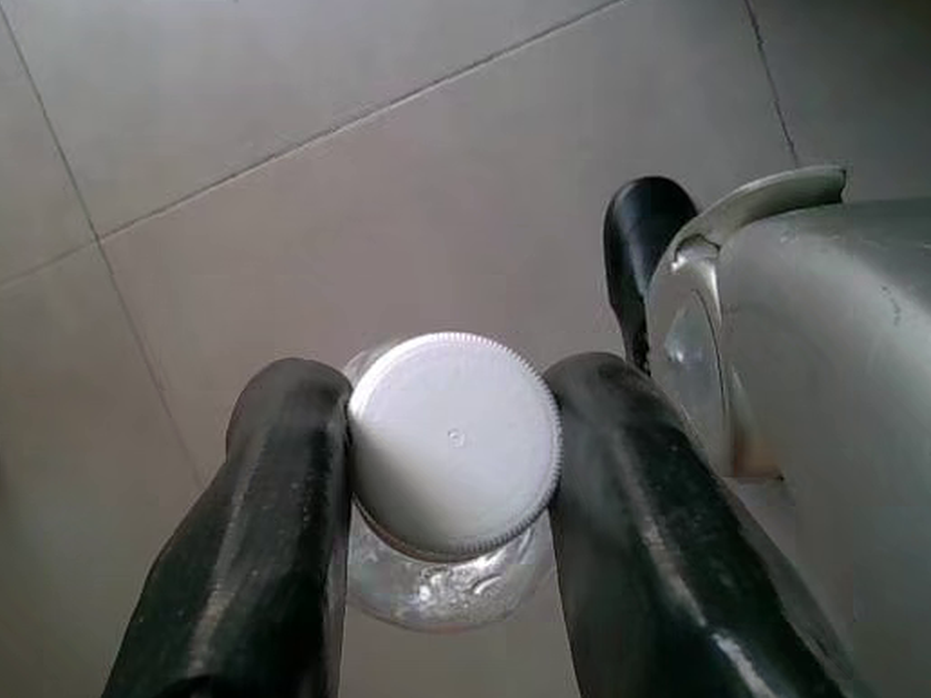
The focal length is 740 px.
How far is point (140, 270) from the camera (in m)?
0.67
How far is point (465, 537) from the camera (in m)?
0.09
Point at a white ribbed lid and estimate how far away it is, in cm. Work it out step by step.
Pixel: (452, 416)
Endpoints: (450, 333), (461, 555)
Span in pixels = sqrt((461 - 450)^2 + (555 - 333)^2) = 222 px
Physical span ≈ 2.6 cm
Depth = focal length * physical span / span in pixels = 740 * 2.6 / 222 = 8.7 cm
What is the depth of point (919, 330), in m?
0.14
